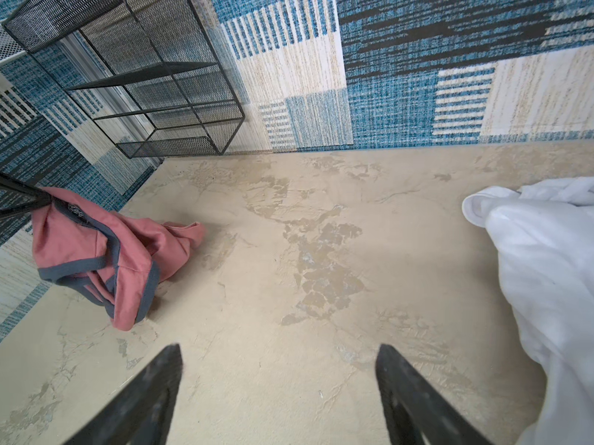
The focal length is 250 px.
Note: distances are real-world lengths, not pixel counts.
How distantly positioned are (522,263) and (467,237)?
103mm

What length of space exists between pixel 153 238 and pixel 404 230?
36.9cm

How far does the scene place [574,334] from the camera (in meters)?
0.188

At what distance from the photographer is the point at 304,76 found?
1.541ft

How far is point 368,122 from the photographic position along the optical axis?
493 millimetres

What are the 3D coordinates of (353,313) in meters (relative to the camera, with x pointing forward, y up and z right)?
(0.313, -0.103, 0.067)

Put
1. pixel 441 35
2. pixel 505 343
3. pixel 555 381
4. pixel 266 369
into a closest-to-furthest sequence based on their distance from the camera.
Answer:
pixel 555 381 → pixel 505 343 → pixel 266 369 → pixel 441 35

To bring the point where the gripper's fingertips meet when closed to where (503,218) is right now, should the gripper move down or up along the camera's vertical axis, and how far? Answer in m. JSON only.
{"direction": "up", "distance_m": 0.053}

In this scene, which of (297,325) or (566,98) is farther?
(566,98)

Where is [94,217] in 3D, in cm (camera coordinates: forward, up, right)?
(33.2, 0.7, -28.6)

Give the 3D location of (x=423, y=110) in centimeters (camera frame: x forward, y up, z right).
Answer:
(44.6, 18.1, 21.6)

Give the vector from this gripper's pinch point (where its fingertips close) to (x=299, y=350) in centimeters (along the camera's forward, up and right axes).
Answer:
(20.9, -9.4, 1.1)

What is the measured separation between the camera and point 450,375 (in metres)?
0.254

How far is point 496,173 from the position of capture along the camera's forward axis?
0.380 metres

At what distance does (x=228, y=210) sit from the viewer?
1.666 ft

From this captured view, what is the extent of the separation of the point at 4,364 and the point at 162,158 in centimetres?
58.3

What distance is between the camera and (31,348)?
0.426 m

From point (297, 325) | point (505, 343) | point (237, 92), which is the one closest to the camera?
point (505, 343)

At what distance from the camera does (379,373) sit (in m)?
0.096

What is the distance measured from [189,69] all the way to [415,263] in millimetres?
513

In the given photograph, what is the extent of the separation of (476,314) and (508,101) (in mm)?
313

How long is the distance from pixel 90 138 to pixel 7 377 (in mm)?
523

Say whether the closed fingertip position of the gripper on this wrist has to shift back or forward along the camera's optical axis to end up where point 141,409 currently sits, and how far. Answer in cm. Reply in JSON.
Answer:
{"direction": "back", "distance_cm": 2.8}

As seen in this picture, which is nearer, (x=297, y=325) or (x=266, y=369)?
(x=266, y=369)

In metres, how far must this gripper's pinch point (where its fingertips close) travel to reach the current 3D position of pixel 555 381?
0.206

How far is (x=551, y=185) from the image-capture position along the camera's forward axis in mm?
321

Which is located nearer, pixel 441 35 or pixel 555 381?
pixel 555 381
